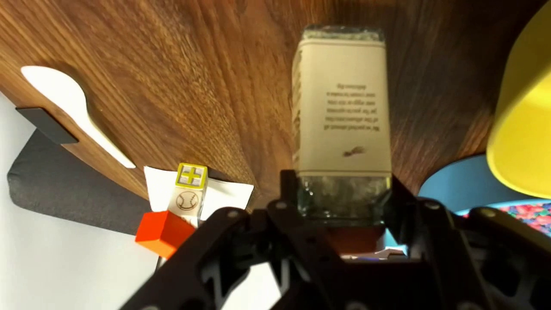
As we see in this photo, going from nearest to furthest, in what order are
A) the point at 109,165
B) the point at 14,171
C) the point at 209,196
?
the point at 109,165 → the point at 209,196 → the point at 14,171

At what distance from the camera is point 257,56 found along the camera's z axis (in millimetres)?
218

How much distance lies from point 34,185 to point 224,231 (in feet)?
4.599

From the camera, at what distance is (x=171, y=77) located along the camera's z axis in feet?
0.783

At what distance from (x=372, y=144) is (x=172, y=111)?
18.8 cm

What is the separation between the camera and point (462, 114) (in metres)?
0.251

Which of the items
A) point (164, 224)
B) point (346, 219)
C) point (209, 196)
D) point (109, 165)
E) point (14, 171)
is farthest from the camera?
point (14, 171)

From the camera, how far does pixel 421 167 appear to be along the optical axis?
0.314 metres

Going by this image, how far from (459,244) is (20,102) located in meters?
0.336

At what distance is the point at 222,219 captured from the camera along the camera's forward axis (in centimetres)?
11.3

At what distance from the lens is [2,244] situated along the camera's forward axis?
1.233m

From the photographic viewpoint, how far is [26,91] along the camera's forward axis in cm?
26.0

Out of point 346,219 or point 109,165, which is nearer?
point 346,219

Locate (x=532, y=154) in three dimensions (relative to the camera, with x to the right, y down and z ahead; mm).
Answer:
(175, -1, 218)

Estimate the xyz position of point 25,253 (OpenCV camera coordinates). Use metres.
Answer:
(-1.027, 0.397, 1.283)

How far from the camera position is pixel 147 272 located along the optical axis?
1.592m

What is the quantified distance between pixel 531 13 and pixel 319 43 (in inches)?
5.32

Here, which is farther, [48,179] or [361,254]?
[48,179]

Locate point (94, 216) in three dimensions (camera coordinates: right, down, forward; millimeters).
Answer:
(-755, 249, 1296)

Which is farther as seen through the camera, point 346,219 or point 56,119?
point 56,119

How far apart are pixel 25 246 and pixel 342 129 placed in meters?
1.609

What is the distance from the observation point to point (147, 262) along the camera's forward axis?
1.613m

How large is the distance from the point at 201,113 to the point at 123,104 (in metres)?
0.065
